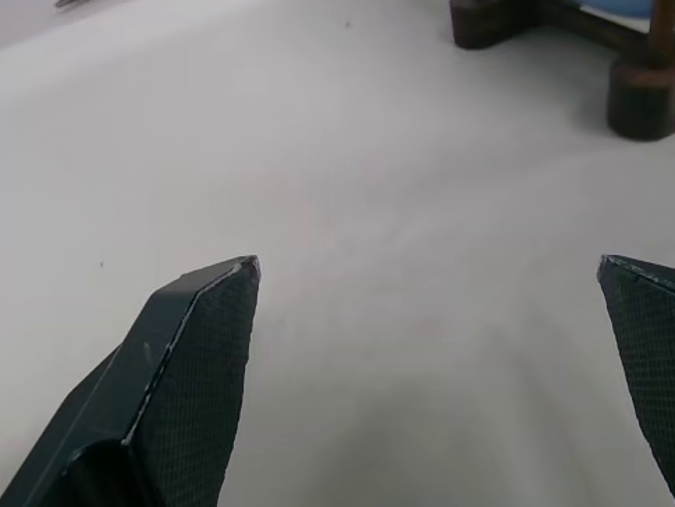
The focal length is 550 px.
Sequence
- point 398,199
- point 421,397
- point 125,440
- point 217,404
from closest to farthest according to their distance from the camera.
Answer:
point 125,440 < point 217,404 < point 421,397 < point 398,199

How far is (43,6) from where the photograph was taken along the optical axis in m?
0.459

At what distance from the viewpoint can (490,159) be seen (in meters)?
0.172

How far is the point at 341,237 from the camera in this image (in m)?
0.163

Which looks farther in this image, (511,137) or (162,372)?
(511,137)

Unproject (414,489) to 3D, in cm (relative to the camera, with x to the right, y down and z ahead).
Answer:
(1.5, 4.5, 10.5)

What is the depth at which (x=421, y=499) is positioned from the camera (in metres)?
0.104

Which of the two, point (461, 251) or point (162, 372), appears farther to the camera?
point (461, 251)

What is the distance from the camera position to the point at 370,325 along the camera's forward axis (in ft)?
0.449

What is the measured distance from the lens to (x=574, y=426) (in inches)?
4.12

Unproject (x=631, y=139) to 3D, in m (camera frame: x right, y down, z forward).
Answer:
(0.093, -0.036, 0.165)

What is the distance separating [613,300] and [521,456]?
1.38 inches

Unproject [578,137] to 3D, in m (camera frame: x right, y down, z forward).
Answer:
(0.078, -0.038, 0.171)

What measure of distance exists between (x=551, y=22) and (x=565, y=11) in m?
0.011

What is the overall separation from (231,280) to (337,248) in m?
0.072

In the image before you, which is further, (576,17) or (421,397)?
(576,17)

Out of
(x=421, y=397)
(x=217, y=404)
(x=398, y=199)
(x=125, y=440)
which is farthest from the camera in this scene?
(x=398, y=199)

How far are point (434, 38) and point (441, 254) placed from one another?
0.462ft

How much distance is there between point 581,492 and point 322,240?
95 millimetres

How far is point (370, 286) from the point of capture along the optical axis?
14.7 centimetres

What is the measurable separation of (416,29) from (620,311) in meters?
0.202

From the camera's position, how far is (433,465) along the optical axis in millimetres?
108

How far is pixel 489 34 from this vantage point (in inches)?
8.96
